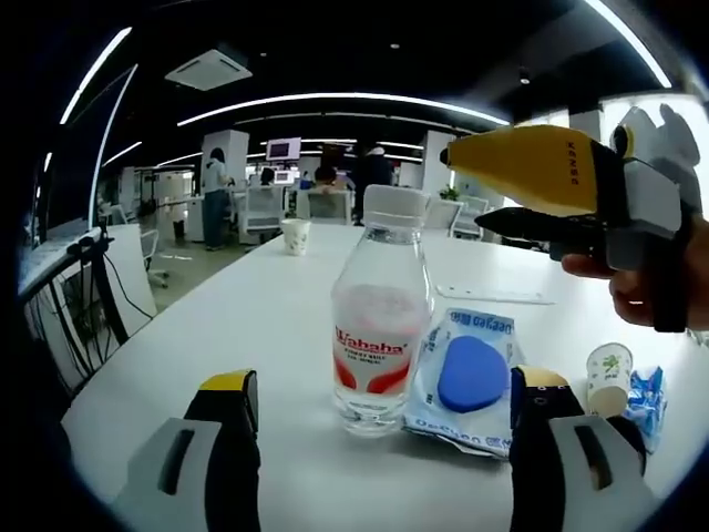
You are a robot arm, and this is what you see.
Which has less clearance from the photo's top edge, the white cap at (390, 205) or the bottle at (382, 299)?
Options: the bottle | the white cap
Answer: the white cap
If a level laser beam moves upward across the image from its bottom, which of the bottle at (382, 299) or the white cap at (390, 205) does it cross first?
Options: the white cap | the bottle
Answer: the bottle
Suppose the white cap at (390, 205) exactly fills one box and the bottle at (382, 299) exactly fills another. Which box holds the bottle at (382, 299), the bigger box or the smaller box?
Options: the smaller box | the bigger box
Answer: the bigger box
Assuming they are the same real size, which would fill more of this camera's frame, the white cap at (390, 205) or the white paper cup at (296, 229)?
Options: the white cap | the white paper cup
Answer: the white cap
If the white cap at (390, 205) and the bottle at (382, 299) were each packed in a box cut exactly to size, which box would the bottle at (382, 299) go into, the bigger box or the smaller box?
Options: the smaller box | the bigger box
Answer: the bigger box
